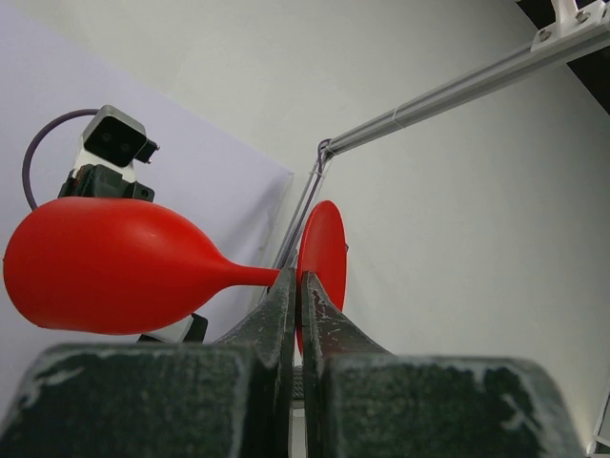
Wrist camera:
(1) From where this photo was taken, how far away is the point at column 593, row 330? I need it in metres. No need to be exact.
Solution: Approx. 1.86 m
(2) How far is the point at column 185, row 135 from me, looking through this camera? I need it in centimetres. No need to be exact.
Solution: Approx. 91 cm
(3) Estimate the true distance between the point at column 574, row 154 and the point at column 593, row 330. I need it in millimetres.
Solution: Approx. 897 mm
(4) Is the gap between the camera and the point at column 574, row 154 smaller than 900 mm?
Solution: No
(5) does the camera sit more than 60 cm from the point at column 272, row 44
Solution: Yes
